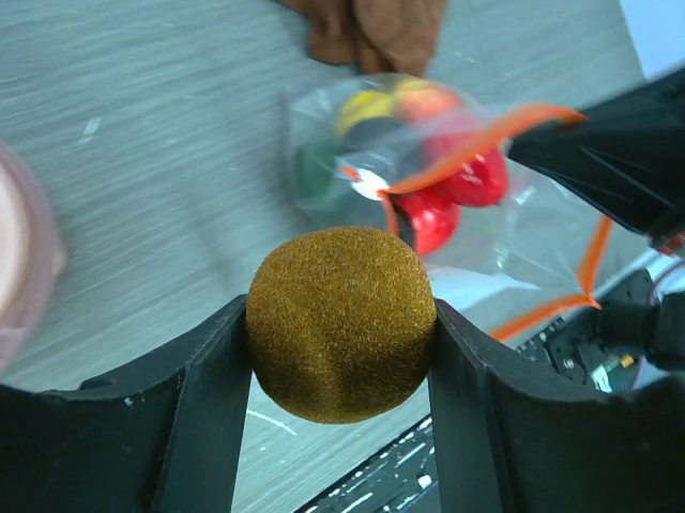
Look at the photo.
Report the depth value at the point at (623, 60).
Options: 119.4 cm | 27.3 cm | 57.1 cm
57.1 cm
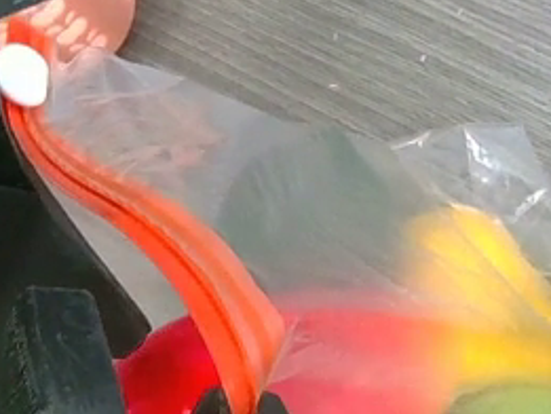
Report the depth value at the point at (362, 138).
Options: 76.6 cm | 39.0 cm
39.0 cm
